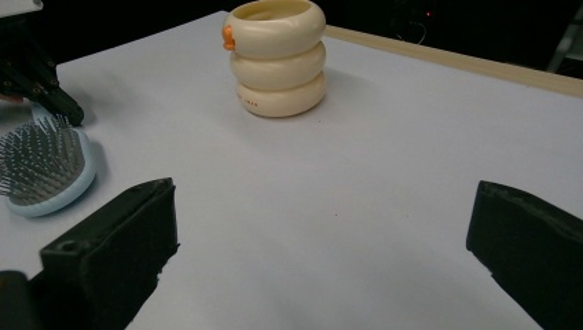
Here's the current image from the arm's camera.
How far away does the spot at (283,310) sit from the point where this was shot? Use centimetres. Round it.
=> Roughly 17 cm from the viewpoint.
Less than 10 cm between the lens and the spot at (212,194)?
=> no
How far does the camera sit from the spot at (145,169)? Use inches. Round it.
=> It's 11 in away.
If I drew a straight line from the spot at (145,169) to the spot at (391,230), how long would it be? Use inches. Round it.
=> Roughly 9 in.
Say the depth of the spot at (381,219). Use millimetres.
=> Around 216 mm.
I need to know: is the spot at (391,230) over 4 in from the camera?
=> yes
